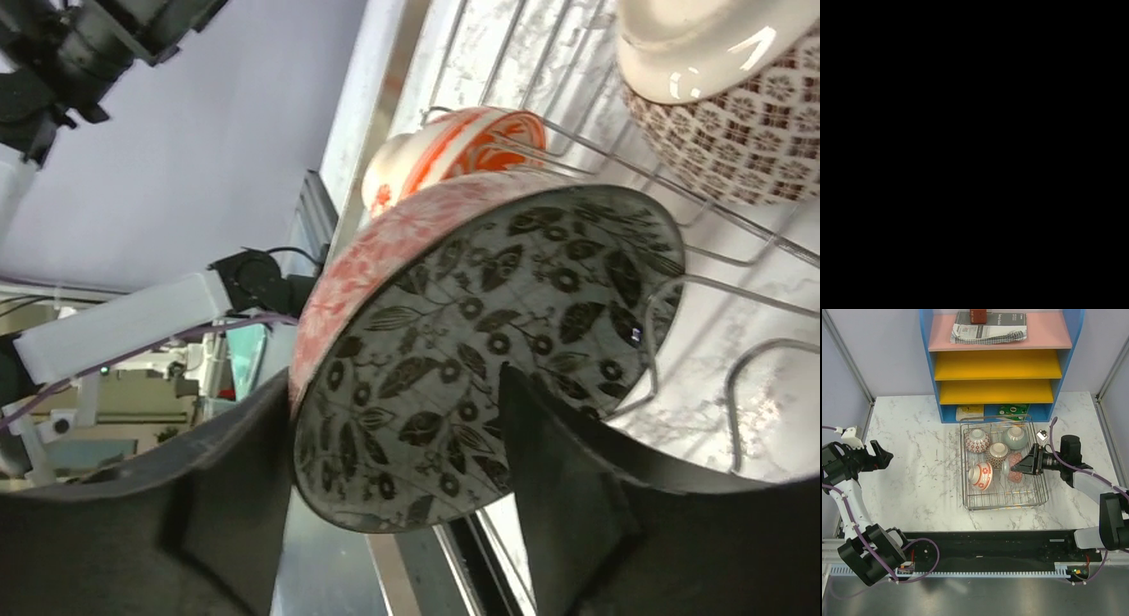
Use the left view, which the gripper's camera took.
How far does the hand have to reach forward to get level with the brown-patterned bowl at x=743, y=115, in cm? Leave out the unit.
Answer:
5.5
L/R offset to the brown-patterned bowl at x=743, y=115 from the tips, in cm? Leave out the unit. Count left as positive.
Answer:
-10.0
